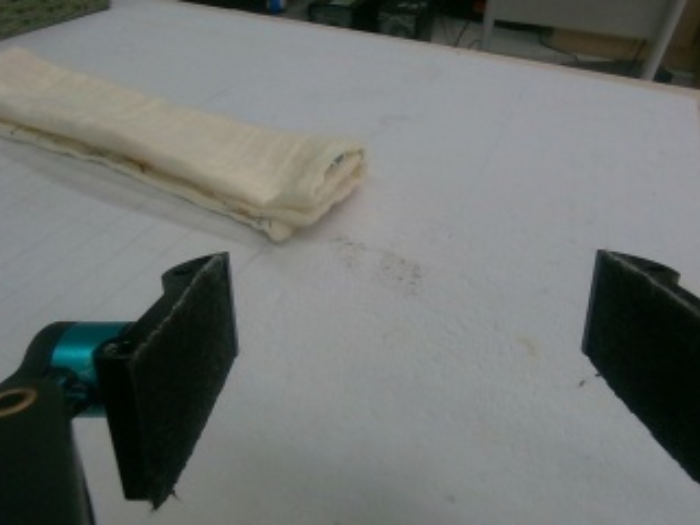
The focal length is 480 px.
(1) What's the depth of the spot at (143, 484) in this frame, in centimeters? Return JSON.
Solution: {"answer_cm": 6.9}
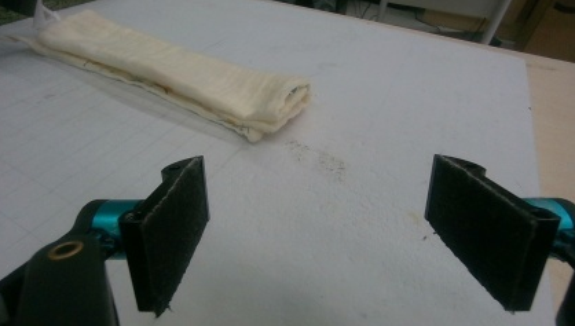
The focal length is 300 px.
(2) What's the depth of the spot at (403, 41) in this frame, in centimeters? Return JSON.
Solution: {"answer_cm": 37.8}
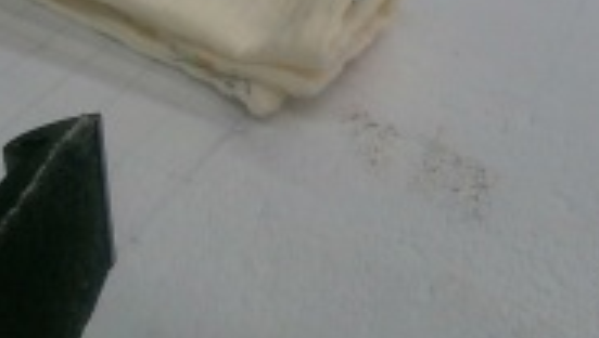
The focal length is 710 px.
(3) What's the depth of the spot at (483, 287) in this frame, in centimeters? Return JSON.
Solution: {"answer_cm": 17.8}
